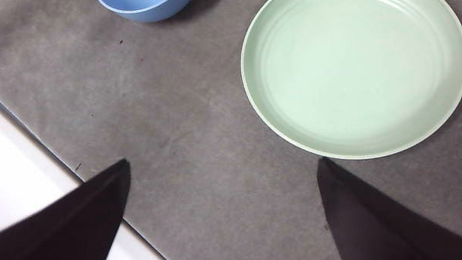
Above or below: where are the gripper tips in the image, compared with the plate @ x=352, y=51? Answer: The gripper tips appear below the plate @ x=352, y=51 in the image.
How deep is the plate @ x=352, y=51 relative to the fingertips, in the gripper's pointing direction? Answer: 227 millimetres or so.
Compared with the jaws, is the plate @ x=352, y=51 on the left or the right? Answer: Should be right.
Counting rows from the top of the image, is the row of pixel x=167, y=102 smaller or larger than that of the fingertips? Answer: The row number is smaller for pixel x=167, y=102.
